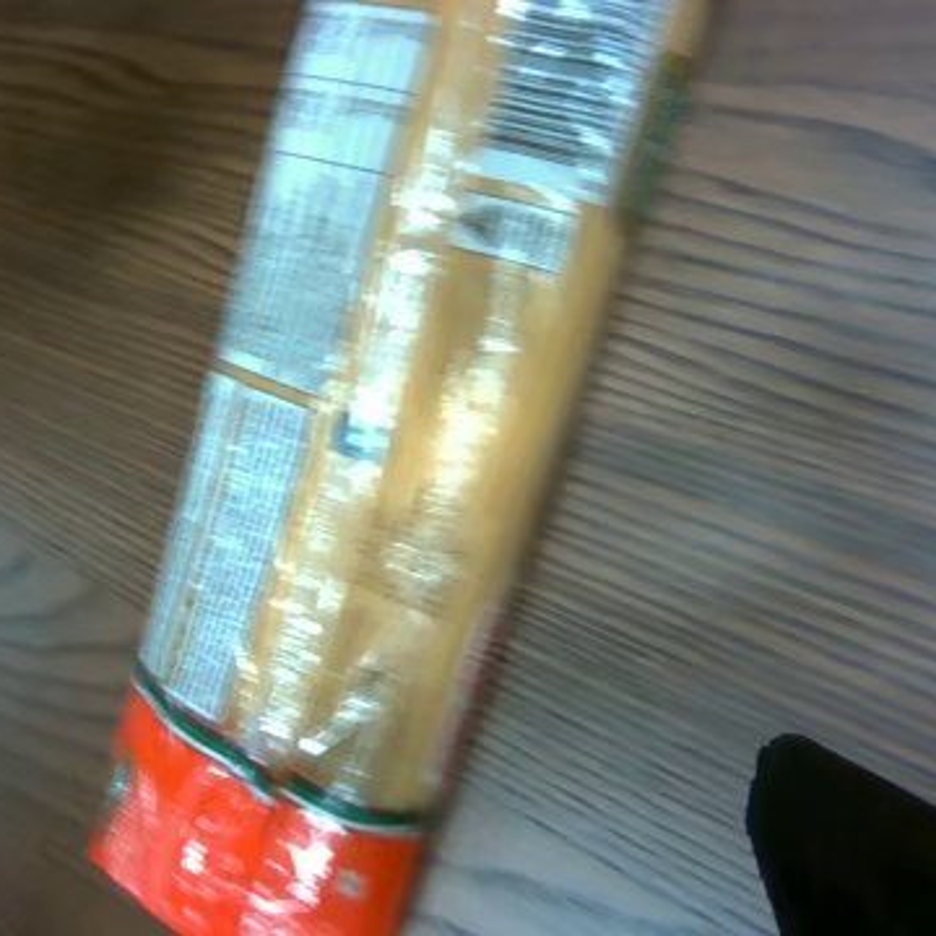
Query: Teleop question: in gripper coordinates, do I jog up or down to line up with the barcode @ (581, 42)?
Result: The gripper should go up.
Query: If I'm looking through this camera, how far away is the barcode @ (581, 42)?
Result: Roughly 6.1 inches from the viewpoint.
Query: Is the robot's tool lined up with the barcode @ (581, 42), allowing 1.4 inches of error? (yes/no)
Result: No.
